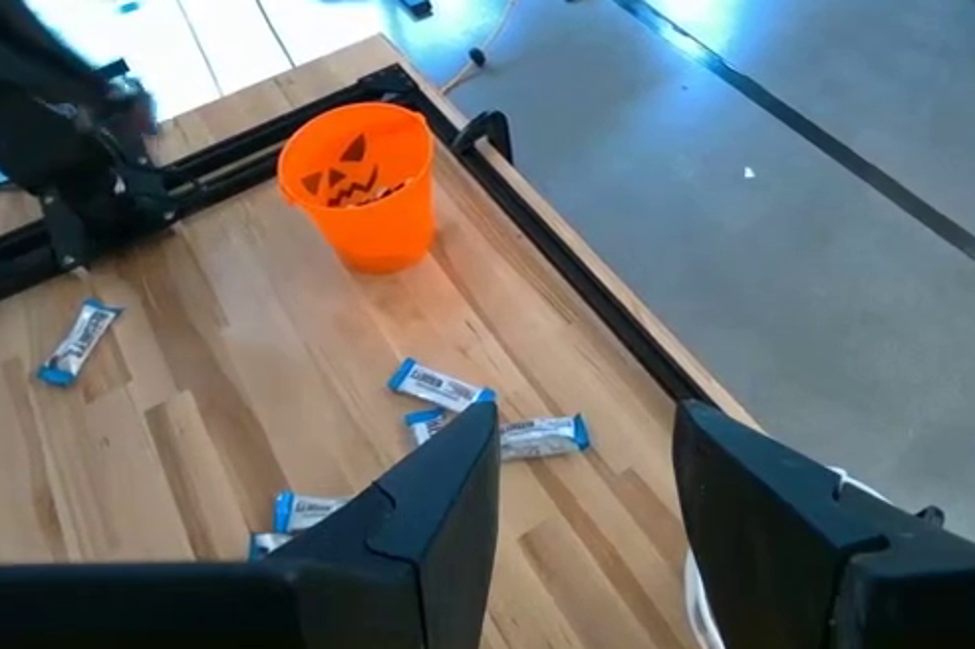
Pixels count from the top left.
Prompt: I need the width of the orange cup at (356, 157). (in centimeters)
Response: 14.0

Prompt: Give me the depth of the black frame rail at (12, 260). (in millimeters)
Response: 676

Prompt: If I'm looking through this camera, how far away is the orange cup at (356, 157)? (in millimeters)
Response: 685

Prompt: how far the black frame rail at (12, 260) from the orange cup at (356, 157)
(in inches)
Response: 15.0

